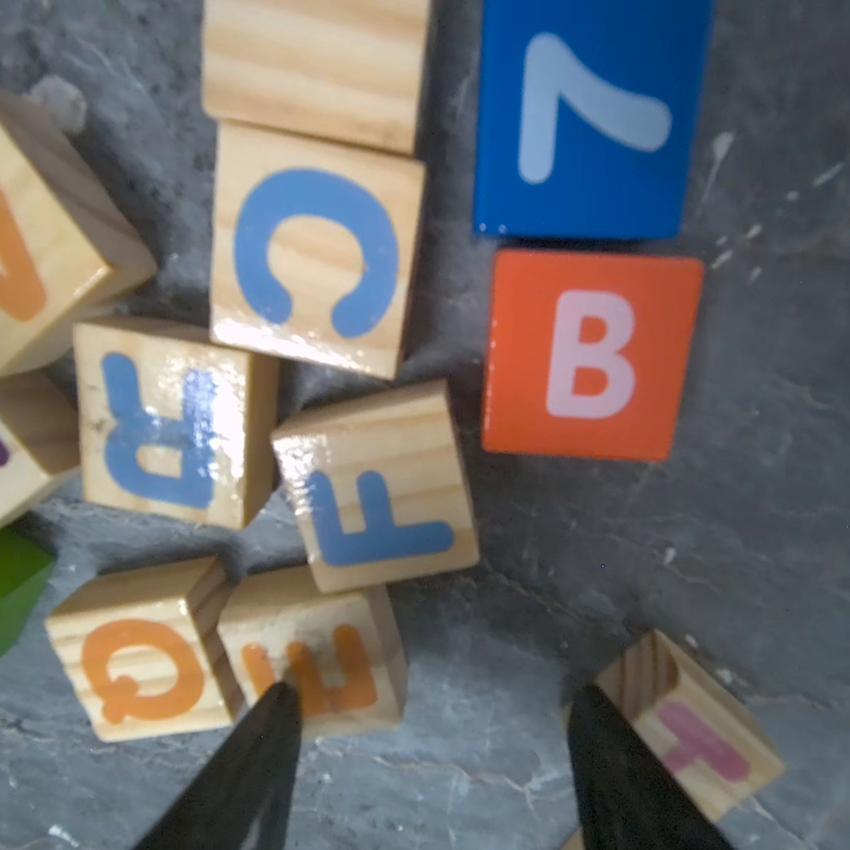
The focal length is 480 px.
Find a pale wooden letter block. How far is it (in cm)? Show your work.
Location: (135, 638)
Edges: (64, 667), (219, 641)
Size in pixels = √((219 - 64)² + (667 - 641)²) = 157 px
Physical size ≈ 3.1 cm
Depth = focal length · physical size / size in pixels = 480 · 3.1 / 157 = 9.5 cm
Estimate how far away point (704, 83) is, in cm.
7.5
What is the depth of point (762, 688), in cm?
10.6
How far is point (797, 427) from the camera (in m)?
0.090
